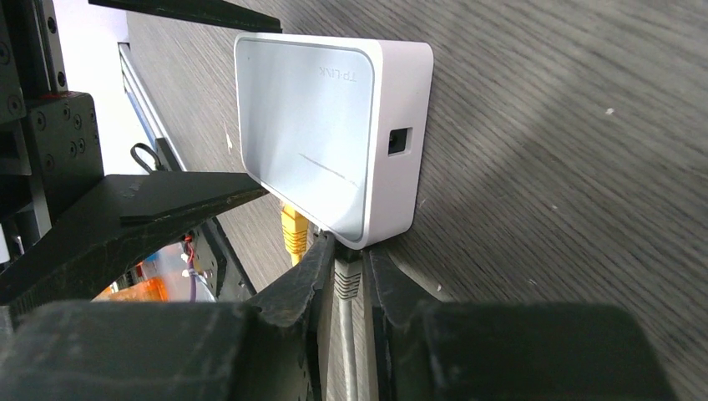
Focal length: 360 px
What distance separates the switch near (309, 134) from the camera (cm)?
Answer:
About 13.0cm
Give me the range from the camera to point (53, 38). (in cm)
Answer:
About 14.0cm
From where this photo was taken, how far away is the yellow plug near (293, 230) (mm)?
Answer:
About 177mm
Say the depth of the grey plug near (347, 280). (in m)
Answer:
About 0.140m
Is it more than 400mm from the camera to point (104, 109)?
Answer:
Yes
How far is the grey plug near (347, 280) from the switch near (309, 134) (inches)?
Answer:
About 2.3in
